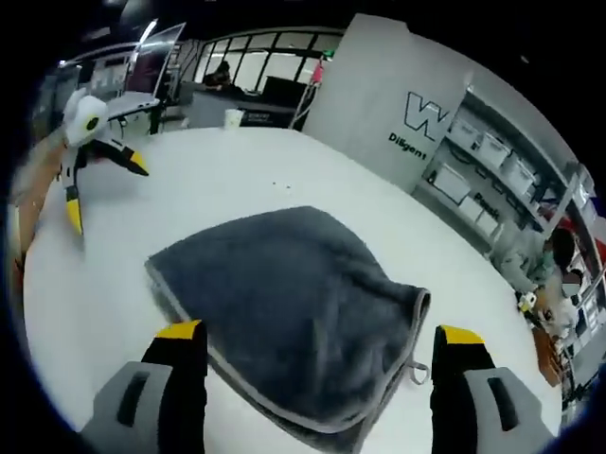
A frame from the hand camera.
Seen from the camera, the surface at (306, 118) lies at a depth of 246.6 cm.
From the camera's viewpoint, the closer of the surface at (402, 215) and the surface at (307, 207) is the surface at (307, 207).
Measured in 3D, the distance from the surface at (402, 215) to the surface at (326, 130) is 227.6 cm.
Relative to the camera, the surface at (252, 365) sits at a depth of 13.5 cm.
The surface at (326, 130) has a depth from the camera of 243.0 cm.
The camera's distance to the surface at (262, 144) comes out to 63.7 cm.
